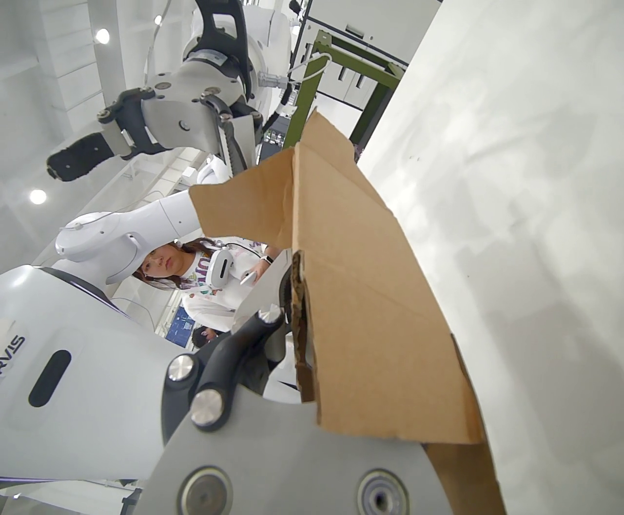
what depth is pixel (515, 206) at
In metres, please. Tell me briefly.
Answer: The picture puts pixel (515, 206) at a depth of 0.174 m.
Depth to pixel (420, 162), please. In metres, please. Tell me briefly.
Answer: The distance between the lens and pixel (420, 162) is 0.309 m.
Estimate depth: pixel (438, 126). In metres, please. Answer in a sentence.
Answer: The distance from the camera to pixel (438, 126) comes out to 0.288 m.
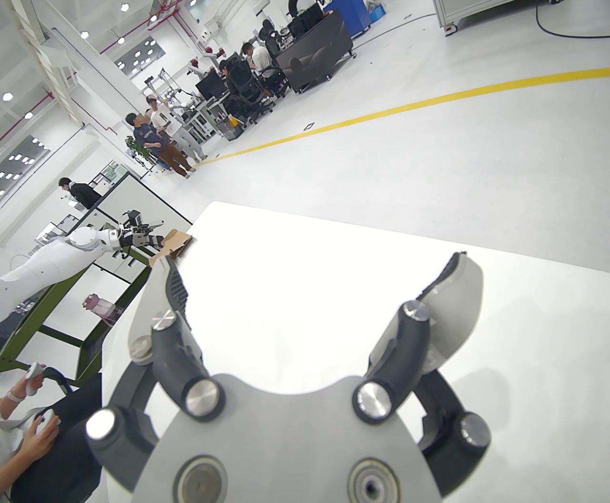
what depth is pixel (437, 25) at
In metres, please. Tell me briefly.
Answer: The picture puts pixel (437, 25) at a depth of 2.465 m.
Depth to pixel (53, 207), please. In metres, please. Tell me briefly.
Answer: The distance between the lens and pixel (53, 207) is 4.493 m.
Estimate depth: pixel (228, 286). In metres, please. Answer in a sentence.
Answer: The distance from the camera to pixel (228, 286) comes out to 0.470 m.
